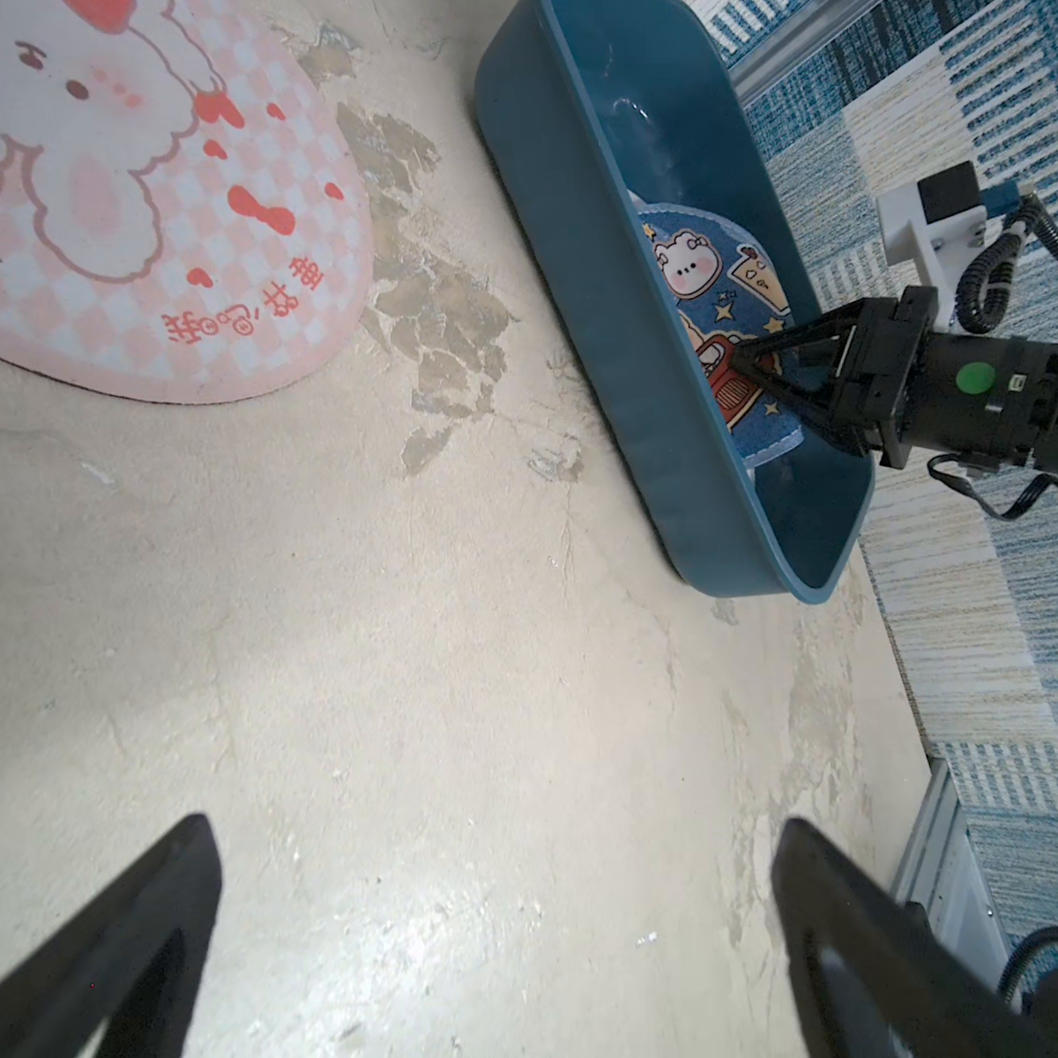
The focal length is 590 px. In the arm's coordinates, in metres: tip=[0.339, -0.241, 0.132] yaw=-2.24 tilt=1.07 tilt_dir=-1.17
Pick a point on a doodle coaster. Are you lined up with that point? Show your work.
Doodle coaster: pixel (83, 170)
Spot straight below the gripper: (260, 823)
Error right in the picture ≈ -0.087 m
Error up in the picture ≈ 0.170 m
Picture right, in the arm's axes = (cos(yaw), sin(yaw)) = (cos(-2.24), sin(-2.24)) = (-0.620, -0.784)
Picture up, in the arm's axes = (-sin(yaw), cos(yaw)) = (0.784, -0.620)
Move = error right * picture right + error up * picture up = -0.087 * (-0.620, -0.784) + 0.170 * (0.784, -0.620) = (0.187, -0.037) m
Target = tip + move = (0.339, -0.241) + (0.187, -0.037) = (0.526, -0.278) m
Distance to move = sqrt(0.187^2 + (-0.037)^2) = 0.191 m
Lined up (within 0.02 m)? 0.191 >= 0.02, so no
